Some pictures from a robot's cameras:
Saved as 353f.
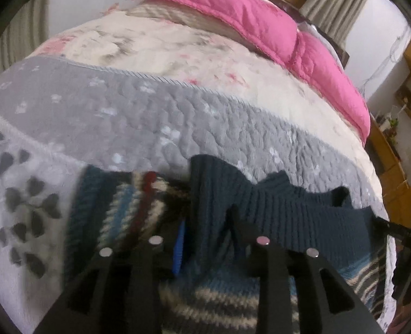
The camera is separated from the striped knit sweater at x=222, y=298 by 0.09 m.
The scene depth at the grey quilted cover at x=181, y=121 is 0.18 m.
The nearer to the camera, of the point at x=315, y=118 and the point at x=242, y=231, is the point at x=242, y=231.
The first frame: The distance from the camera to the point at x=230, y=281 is 0.10 m.
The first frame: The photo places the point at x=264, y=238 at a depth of 0.08 m.
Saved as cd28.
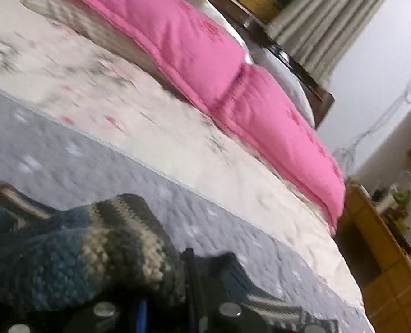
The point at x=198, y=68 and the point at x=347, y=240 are 1.91 m apart.
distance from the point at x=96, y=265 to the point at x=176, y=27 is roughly 0.76 m
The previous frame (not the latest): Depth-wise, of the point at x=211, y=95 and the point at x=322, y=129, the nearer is the point at x=211, y=95.
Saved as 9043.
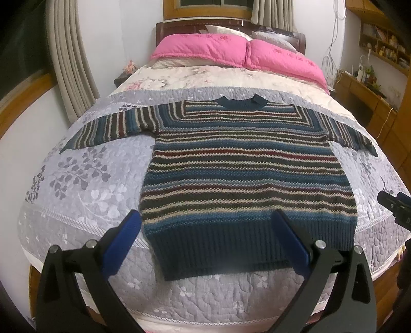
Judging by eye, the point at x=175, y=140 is 0.41 m from the camera.
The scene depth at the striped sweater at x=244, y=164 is 0.35 m.
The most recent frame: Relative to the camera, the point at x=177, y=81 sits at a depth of 0.71 m.
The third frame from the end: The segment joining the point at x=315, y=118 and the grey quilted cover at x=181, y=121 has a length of 0.35 m.
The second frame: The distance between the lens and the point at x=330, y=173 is 0.98 m.
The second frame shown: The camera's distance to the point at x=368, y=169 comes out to 2.27 m.
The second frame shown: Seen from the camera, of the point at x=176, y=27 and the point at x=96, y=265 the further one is the point at x=176, y=27.
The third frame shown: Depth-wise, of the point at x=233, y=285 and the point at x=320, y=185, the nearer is the point at x=233, y=285.
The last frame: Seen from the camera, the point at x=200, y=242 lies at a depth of 0.24 m.
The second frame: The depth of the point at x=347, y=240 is 1.99 m.
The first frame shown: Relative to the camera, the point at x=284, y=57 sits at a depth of 0.48 m.
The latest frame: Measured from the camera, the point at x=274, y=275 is 0.21 m away.
